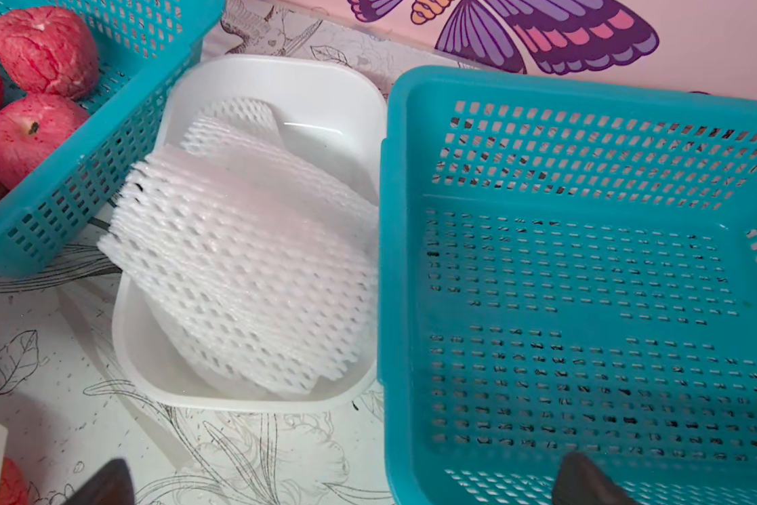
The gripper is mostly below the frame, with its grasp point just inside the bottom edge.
1. my fingertips and the white plastic tray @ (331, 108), less than 70 cm apart?
yes
